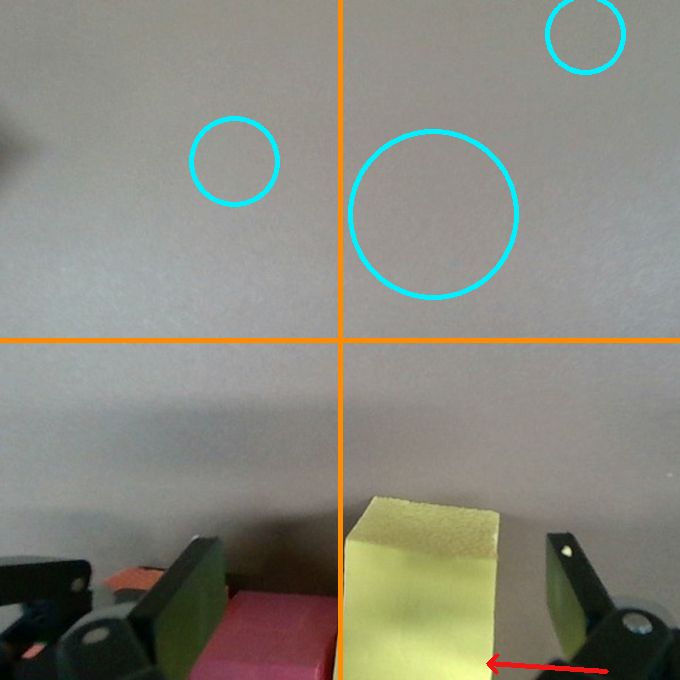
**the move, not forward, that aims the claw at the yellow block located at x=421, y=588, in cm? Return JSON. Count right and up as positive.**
{"right_cm": 1.1, "up_cm": -3.2}

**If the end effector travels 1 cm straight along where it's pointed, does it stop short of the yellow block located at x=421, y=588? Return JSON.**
{"result": true}

